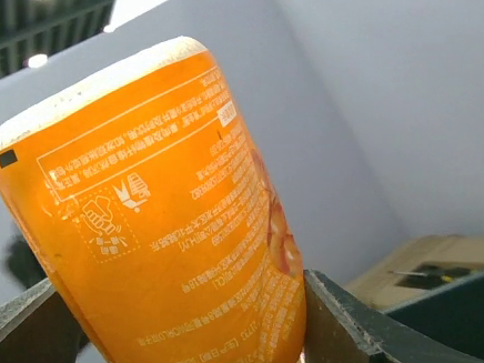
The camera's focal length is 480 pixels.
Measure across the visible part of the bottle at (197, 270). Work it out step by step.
Actual size ~ 5.8 cm
Endpoints: (83, 328), (286, 226)
Size in pixels = sqrt((286 - 83)**2 + (328 - 226)**2) = 227 px
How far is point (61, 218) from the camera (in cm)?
10.3
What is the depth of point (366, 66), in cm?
89.8
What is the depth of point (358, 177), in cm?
104.2
